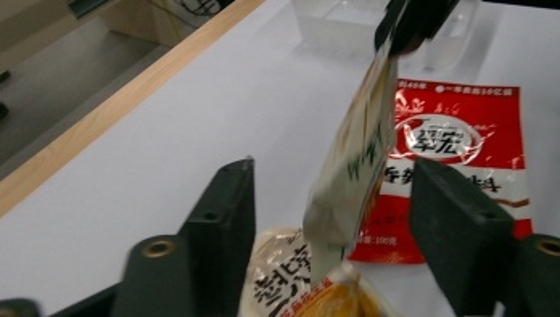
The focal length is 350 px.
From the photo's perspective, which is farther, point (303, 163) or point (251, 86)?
point (251, 86)

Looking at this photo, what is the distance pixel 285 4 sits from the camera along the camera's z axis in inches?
23.49

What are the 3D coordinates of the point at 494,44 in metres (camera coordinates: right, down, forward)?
(0.275, -0.147, 0.433)

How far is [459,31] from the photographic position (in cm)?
41.7

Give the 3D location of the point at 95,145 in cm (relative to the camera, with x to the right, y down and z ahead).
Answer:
(-22.4, -1.6, 43.4)

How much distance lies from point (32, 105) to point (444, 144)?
183.4cm

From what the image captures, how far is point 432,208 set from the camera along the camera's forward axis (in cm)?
8.5

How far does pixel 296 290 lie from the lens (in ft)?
0.860

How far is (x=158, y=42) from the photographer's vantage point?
71.06 inches

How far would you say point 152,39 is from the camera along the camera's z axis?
5.959 ft

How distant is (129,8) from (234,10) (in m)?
1.343

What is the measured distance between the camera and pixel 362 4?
547mm

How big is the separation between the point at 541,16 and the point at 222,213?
0.566m

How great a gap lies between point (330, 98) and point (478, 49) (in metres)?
0.204

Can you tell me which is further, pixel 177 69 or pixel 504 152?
pixel 177 69

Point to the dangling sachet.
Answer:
[354, 166]

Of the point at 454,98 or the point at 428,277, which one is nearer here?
the point at 428,277

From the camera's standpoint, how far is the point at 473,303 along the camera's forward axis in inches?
2.79
